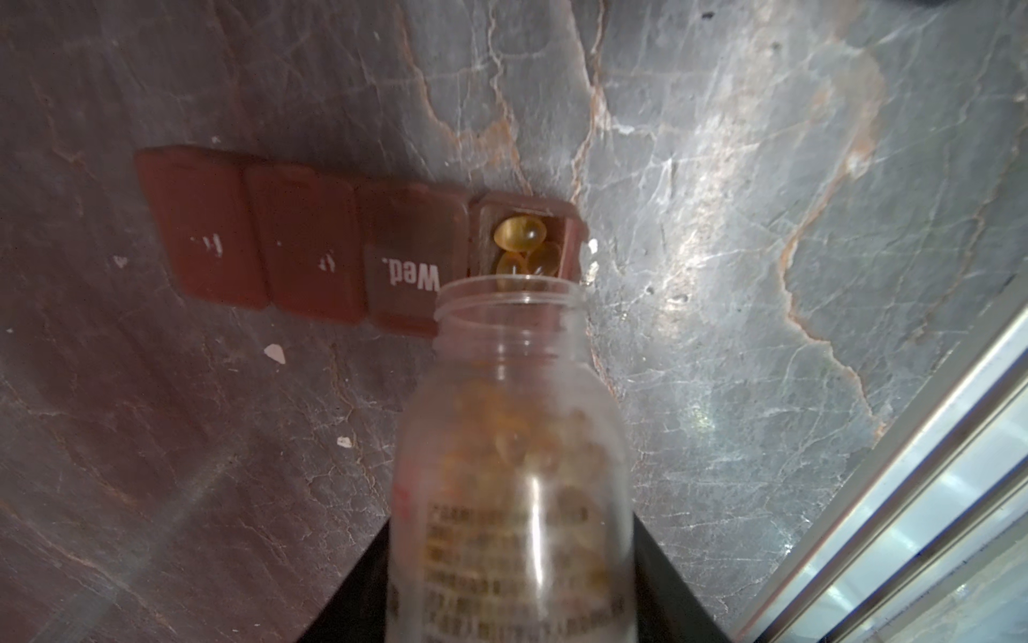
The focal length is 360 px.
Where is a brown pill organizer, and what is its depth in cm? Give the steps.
Pixel: (344, 248)
Edges: (342, 322), (363, 177)
Size in the image = sqrt((363 - 342)^2 + (322 - 177)^2) = 147 px
True size: about 3.9 cm
Depth = focal length * true size / size in the image = 360 * 3.9 / 147 = 9.6 cm
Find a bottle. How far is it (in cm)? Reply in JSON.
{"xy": [512, 505], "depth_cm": 5.8}
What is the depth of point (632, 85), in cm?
9.0
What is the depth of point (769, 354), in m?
0.12
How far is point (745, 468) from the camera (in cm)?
14.7
